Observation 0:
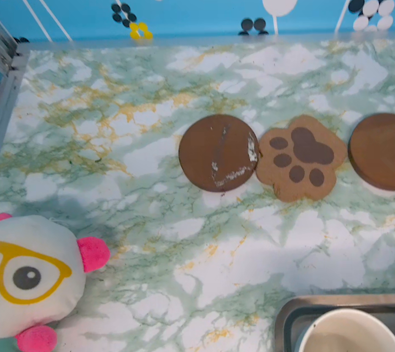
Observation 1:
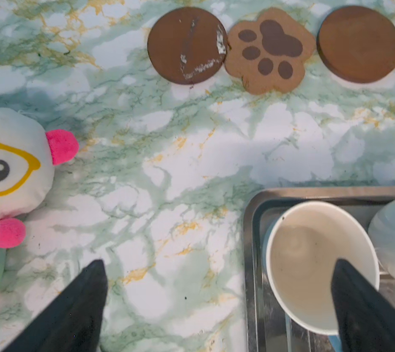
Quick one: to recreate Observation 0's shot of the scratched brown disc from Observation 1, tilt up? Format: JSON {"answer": "yes"}
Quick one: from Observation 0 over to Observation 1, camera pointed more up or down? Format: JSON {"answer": "down"}
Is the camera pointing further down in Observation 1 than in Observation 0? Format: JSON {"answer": "yes"}
